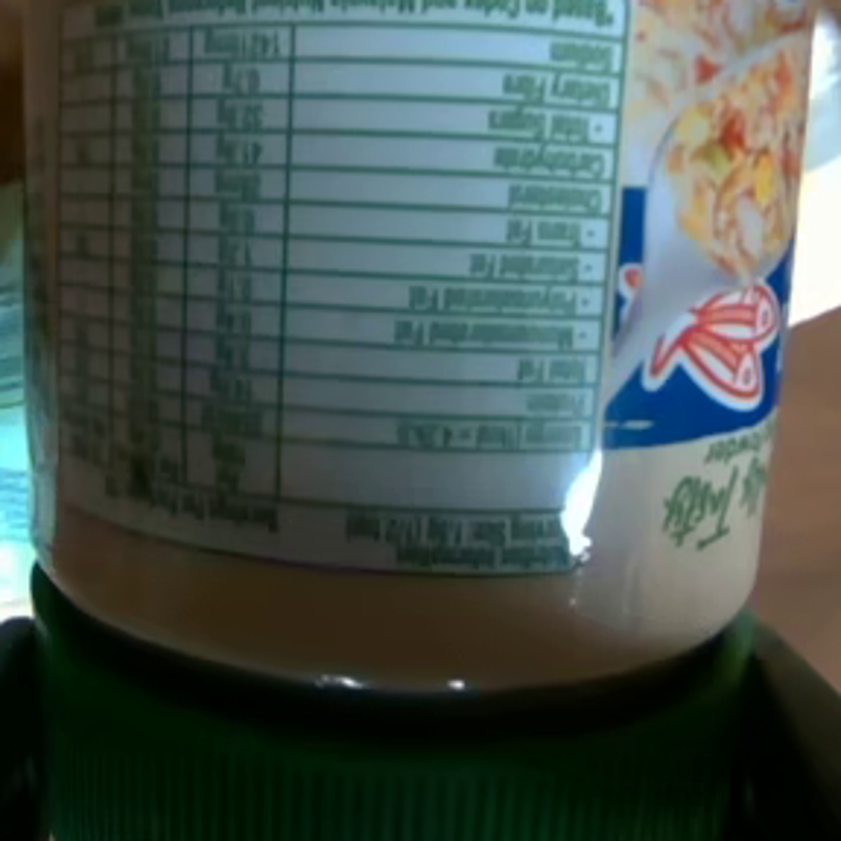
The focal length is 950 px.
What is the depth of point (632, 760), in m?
0.072
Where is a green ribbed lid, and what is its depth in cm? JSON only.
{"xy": [226, 769], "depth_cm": 7.1}
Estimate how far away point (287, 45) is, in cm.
6.4
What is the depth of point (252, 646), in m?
0.071
